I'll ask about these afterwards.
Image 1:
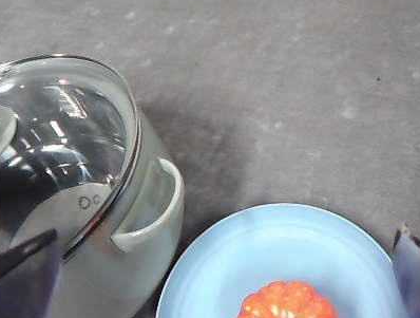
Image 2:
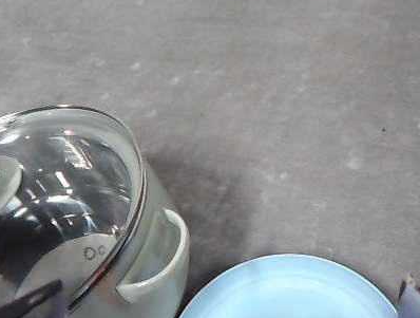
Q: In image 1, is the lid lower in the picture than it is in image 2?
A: no
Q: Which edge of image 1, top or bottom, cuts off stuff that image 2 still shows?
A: top
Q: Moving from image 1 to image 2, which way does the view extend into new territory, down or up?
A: up
